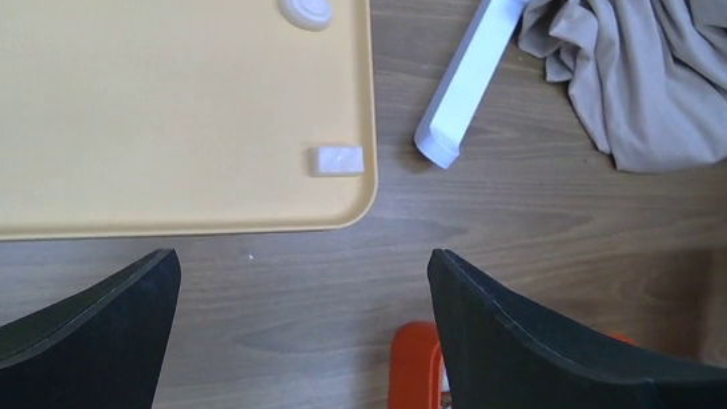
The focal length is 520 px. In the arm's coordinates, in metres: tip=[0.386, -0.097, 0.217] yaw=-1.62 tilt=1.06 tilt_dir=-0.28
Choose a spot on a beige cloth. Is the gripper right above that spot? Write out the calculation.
Beige cloth: pixel (642, 23)
Where the gripper would land: (198, 264)
Offset right in the image ~ 0.365 m
Offset up in the image ~ 0.208 m
Image right, in the arm's axes = (cos(yaw), sin(yaw)) = (cos(-1.62), sin(-1.62)) = (-0.049, -0.999)
Image up, in the arm's axes = (-sin(yaw), cos(yaw)) = (0.999, -0.049)
Move = offset right * image right + offset up * image up = 0.365 * (-0.049, -0.999) + 0.208 * (0.999, -0.049) = (0.190, -0.375) m
New position = tip + move = (0.386, -0.097) + (0.190, -0.375) = (0.576, -0.472) m
Length of the move = sqrt(0.190**2 + (-0.375)**2) = 0.420 m
Lined up (within 0.02 m)? 0.420 >= 0.02, so no
